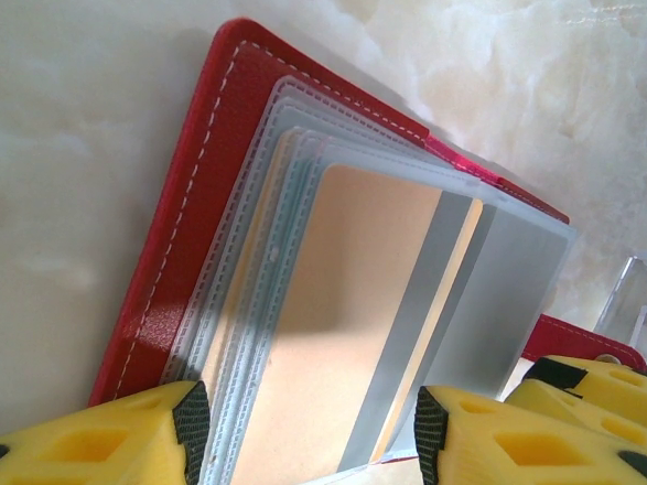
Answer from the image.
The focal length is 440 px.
Question: What's the range from the camera to pixel (514, 99)?
A: 3.0 in
B: 5.4 in
Answer: B

Question: What distance separates pixel (514, 99) from pixel (204, 194)?
A: 4.2 in
B: 6.3 in
Answer: A

Question: What's the depth to pixel (417, 33)?
A: 2.0 in
B: 4.2 in
Answer: B

Question: Need to know the nearer one: pixel (594, 245) or pixel (121, 452).
A: pixel (594, 245)
B: pixel (121, 452)
Answer: B

Question: How far off is pixel (203, 290) from whoever took this picture?
A: 3.2 in
B: 15.4 in
C: 1.5 in
D: 7.1 in
Answer: A

Question: So how far is pixel (417, 33) from pixel (121, 452)?
A: 1.3 in
B: 2.3 in
C: 4.2 in
Answer: C

Question: What distance is pixel (204, 194) from the camera at?
A: 6.3 in
B: 3.0 in
C: 1.5 in
D: 13.2 in
Answer: B

